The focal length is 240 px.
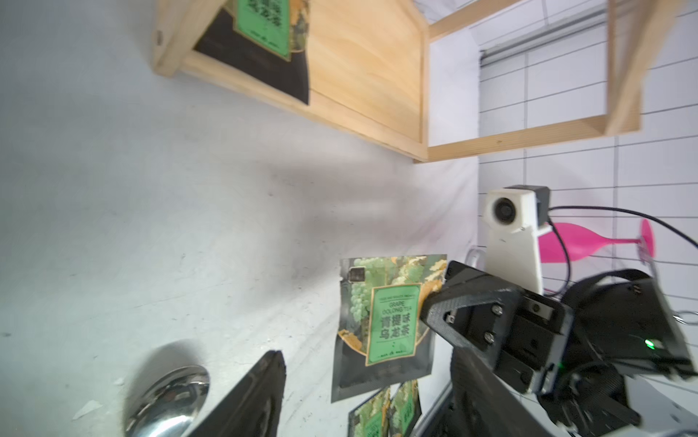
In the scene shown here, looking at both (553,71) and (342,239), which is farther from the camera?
(553,71)

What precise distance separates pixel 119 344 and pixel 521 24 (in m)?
0.808

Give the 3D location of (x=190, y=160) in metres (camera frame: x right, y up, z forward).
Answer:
(-0.106, 0.035, 0.152)

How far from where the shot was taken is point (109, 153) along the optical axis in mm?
125

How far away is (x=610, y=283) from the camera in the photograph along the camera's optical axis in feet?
0.676

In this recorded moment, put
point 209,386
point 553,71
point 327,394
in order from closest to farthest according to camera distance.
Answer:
point 209,386, point 327,394, point 553,71

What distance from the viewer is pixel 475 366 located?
0.261 feet

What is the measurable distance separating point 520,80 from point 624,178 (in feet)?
1.019

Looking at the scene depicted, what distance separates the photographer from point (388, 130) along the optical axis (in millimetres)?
283

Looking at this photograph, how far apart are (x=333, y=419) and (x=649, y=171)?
0.709 metres

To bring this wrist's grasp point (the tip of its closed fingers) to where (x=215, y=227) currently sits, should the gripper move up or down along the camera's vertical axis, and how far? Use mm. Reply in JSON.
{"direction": "up", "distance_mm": 45}

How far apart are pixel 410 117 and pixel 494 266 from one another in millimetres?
210

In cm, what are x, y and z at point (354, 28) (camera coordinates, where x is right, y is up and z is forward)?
(-0.6, 17.2, 23.7)

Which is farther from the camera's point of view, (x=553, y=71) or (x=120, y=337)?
(x=553, y=71)

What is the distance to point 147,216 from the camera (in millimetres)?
137

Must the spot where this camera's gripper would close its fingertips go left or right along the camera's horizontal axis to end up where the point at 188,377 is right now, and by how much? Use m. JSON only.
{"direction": "left", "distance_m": 0.098}

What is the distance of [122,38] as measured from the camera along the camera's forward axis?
0.419 feet

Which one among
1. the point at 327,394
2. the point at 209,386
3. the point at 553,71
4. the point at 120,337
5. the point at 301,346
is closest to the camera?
the point at 120,337

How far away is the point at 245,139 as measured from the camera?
178 mm

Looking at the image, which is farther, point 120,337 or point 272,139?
point 272,139

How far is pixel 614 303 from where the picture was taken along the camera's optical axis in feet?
0.634

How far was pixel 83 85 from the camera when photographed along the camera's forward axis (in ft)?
0.387

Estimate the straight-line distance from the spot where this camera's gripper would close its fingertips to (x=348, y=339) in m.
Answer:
0.049

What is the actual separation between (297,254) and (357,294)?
0.094 m

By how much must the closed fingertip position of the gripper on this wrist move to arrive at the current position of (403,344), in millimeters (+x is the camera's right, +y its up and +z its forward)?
(27, -24, 60)

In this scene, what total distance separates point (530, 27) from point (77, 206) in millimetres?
806

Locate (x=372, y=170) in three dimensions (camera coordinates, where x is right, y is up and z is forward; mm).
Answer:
(14, 56, 298)
